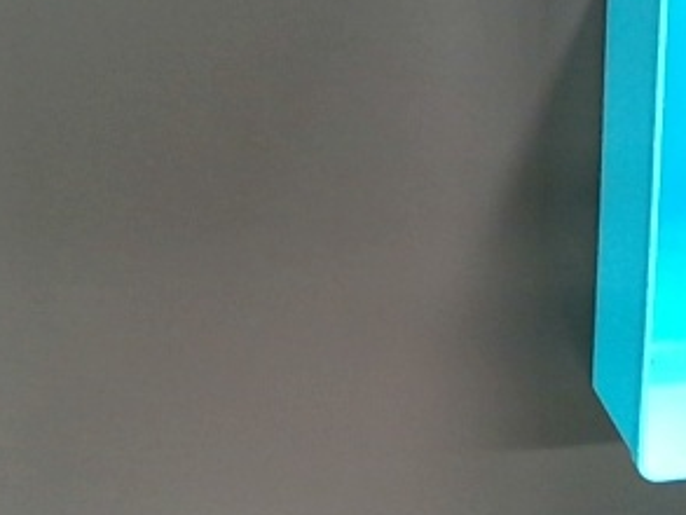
Operator: Of pixel 654,406 and pixel 247,22, which has the smaller depth?
Robot: pixel 247,22
Operator: Of pixel 277,92 and pixel 520,410, which has the smaller depth?
Robot: pixel 277,92
Operator: How far off is pixel 513,186 from whoever took this picture in mm?
Robot: 592
Operator: Give the depth of pixel 626,506 relative to the camera. (Unit: mm)
Robot: 676
Operator: How far does the camera sit from pixel 481,321 in mm?
Robot: 619
